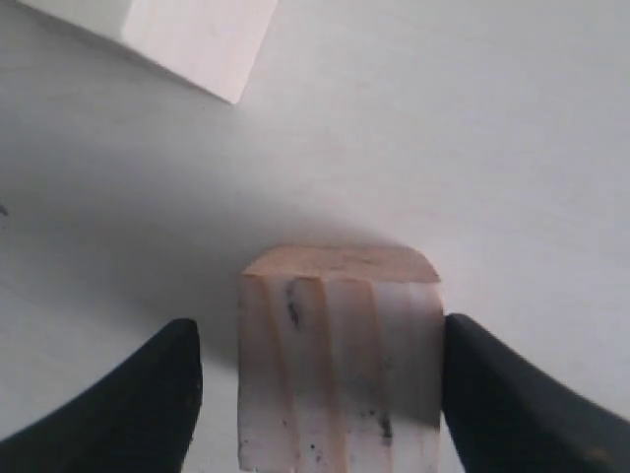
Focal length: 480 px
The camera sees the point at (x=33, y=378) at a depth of 0.185 m.
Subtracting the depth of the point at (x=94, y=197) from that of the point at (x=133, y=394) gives -0.097 m.
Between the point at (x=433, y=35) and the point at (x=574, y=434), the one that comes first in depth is the point at (x=574, y=434).
